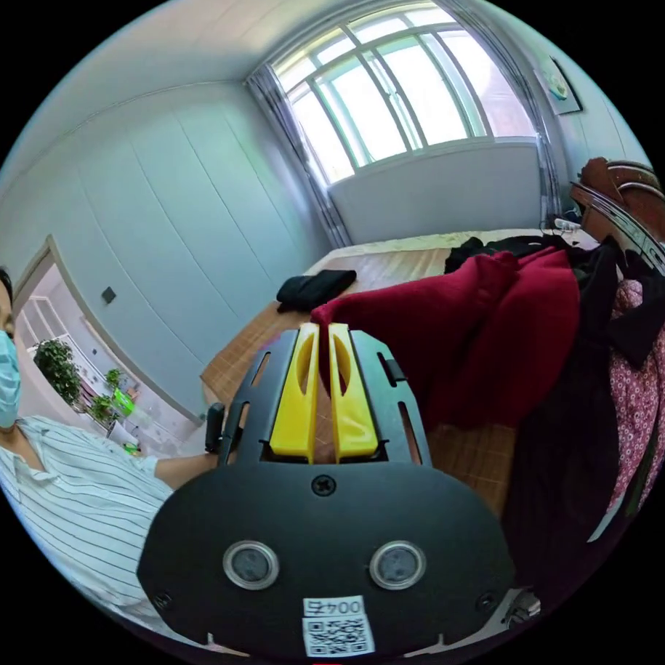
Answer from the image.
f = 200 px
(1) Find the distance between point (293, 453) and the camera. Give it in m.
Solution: 0.060 m
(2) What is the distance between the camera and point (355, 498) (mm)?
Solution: 42 mm
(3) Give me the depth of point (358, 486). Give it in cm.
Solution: 4.4 cm
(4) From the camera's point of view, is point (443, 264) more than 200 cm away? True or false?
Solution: false
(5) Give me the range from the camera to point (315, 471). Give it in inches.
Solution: 1.9 in
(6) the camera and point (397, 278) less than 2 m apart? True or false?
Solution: true
